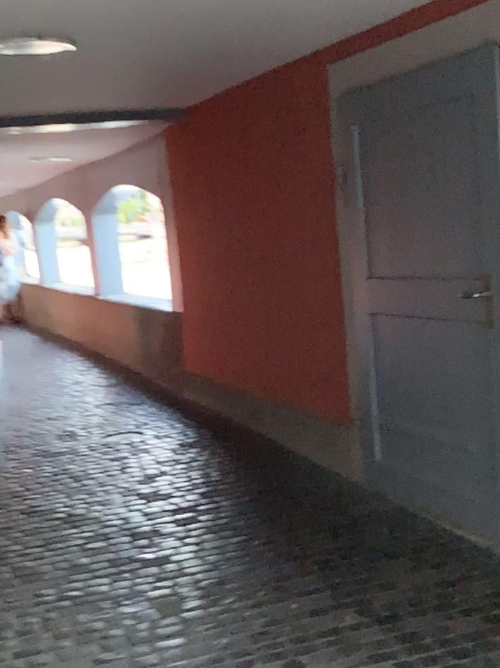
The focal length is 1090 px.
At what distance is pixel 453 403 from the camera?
445cm

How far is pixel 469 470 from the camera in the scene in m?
4.40

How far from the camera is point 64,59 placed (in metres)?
4.67

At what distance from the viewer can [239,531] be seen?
185 inches

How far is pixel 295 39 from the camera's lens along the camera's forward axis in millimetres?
4781

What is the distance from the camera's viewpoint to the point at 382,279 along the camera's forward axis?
495 centimetres

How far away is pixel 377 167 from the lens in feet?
16.0

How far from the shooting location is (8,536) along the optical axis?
484 cm

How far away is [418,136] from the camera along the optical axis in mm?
4489
